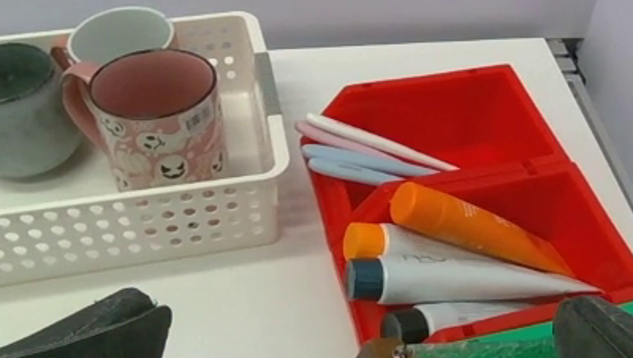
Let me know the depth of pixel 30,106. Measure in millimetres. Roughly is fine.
535
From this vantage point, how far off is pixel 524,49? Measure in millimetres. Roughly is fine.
712
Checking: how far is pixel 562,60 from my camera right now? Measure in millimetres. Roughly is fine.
724
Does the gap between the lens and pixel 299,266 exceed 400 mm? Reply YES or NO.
YES
